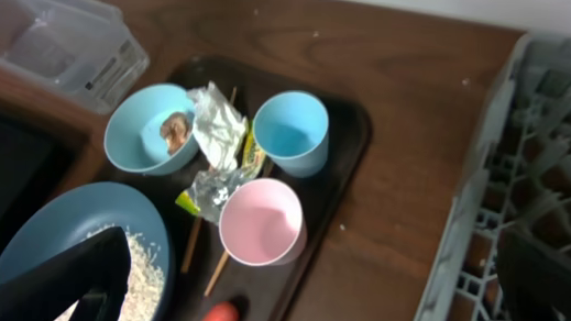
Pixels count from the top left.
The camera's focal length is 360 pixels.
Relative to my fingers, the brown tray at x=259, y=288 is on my left.
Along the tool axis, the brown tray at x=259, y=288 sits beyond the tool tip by 19.6 cm.
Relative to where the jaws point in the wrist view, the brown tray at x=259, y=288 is 23.5 cm down.
